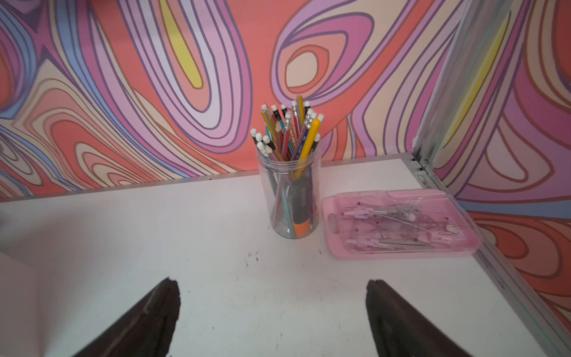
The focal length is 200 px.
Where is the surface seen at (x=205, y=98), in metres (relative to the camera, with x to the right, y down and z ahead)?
(-0.140, -0.145, 0.393)

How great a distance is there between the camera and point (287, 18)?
0.318 m

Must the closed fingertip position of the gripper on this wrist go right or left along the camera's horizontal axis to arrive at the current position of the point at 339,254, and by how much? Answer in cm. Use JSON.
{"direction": "right", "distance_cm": 9.2}

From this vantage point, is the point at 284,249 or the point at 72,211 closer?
the point at 284,249

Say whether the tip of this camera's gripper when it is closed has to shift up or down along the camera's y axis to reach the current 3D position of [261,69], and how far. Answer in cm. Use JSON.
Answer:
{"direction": "up", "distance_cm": 23.4}

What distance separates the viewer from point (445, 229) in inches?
11.95

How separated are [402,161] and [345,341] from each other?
355 millimetres

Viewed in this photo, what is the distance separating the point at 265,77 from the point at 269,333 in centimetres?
37.4

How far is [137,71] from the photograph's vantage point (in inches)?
14.29

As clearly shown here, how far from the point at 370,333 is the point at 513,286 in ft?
0.676

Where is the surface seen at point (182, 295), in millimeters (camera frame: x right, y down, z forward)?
(-138, 160, 292)

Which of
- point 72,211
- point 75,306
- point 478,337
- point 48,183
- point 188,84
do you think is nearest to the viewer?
point 478,337

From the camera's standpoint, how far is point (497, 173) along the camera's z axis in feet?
1.007

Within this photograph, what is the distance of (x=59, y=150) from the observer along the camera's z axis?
457 millimetres

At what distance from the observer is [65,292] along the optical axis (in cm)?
29.7

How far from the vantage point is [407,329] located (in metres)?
0.067

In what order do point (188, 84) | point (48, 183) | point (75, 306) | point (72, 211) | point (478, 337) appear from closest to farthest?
point (478, 337), point (75, 306), point (188, 84), point (72, 211), point (48, 183)

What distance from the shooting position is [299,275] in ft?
0.966

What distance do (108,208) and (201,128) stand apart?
0.832ft

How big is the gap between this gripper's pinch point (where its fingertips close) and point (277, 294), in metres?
0.211

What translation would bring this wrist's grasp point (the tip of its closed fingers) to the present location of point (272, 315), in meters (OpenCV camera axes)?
(-0.006, 0.117, 0.167)

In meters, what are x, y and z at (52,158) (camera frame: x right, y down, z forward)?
(-0.526, -0.044, 0.467)

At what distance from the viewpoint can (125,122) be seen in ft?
1.378

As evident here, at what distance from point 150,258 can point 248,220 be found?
0.172 meters

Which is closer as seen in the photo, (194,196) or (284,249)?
(284,249)

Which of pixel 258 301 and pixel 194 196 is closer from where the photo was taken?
pixel 258 301

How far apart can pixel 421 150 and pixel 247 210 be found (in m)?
0.388
